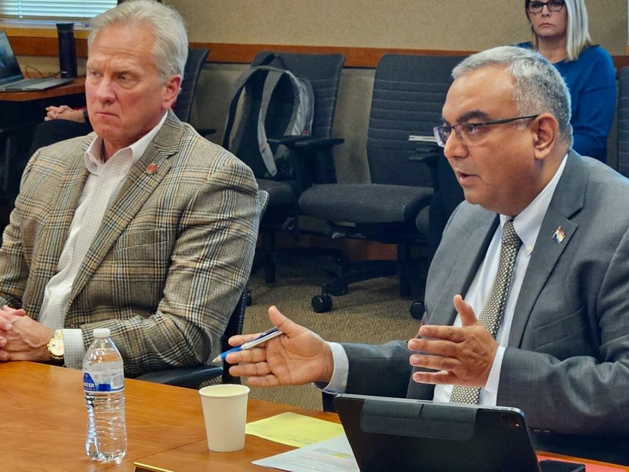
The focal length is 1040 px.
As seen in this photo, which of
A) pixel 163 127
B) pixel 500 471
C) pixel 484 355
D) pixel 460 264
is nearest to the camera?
pixel 500 471

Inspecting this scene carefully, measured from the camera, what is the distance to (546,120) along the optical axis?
1.99 metres

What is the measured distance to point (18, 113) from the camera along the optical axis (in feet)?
20.4

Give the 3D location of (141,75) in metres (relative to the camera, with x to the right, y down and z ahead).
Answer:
(-0.42, -0.39, 2.52)

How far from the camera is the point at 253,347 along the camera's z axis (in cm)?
182

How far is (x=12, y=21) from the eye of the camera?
7.32m

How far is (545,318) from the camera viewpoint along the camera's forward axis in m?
1.89

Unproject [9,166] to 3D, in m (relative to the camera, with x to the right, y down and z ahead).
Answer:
(-1.62, -0.37, 5.59)

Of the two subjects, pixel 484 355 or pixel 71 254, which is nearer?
pixel 484 355

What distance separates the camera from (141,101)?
252 centimetres

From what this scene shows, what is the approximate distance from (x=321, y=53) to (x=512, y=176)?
3731mm

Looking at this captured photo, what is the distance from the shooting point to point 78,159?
2.62 metres

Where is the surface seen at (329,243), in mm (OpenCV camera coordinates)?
(84, 43, 5903)

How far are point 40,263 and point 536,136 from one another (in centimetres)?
123

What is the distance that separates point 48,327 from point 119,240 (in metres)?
0.25

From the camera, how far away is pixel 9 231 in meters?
2.63

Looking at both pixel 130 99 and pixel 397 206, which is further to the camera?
pixel 397 206

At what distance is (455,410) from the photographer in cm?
135

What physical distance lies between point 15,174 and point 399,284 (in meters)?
2.14

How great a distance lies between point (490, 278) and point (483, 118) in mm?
334

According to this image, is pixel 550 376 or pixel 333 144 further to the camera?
pixel 333 144

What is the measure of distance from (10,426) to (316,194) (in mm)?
3280

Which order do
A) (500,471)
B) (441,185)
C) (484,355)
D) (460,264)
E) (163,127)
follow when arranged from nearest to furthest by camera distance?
(500,471) < (484,355) < (460,264) < (163,127) < (441,185)
